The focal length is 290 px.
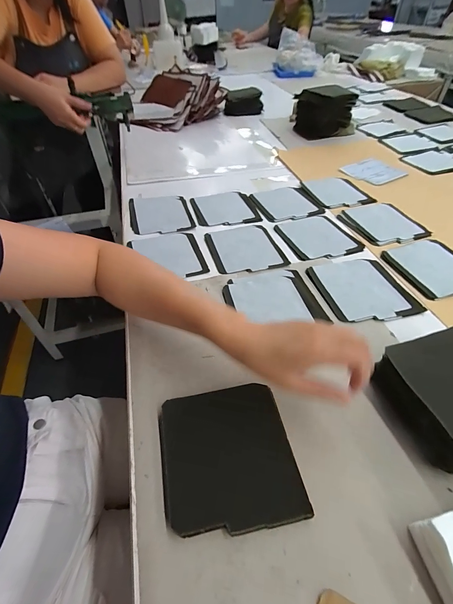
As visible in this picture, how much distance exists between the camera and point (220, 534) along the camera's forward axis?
0.264m

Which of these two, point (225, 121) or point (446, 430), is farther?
point (225, 121)

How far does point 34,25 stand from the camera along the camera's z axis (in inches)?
30.29

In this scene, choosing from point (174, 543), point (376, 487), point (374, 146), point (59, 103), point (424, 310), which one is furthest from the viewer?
point (374, 146)

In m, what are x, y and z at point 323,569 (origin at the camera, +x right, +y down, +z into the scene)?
(0.083, 0.230, 0.246)

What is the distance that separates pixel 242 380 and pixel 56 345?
3.449ft

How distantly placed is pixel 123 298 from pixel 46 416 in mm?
210

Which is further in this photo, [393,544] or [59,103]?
[59,103]

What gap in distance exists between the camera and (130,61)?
1.714 m

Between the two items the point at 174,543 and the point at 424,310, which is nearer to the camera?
the point at 174,543

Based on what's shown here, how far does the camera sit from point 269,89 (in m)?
1.322

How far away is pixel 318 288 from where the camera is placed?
0.484 metres

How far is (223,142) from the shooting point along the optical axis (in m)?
0.971

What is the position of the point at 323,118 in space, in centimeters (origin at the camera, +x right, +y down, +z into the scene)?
(31.5, -59.7, 93.6)

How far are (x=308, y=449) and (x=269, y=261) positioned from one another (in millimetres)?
313

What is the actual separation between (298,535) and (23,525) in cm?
30.6

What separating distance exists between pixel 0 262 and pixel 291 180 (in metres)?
0.676

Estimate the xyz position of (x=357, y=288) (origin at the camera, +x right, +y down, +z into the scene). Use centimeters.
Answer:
(21.9, -2.2, 47.8)

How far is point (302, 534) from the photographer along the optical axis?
26.4 cm

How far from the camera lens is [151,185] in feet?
2.382

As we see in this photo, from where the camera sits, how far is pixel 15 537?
31.8 cm

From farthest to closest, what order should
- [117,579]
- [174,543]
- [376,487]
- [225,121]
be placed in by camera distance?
[225,121] → [117,579] → [376,487] → [174,543]

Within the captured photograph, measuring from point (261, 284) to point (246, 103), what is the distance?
94.5cm
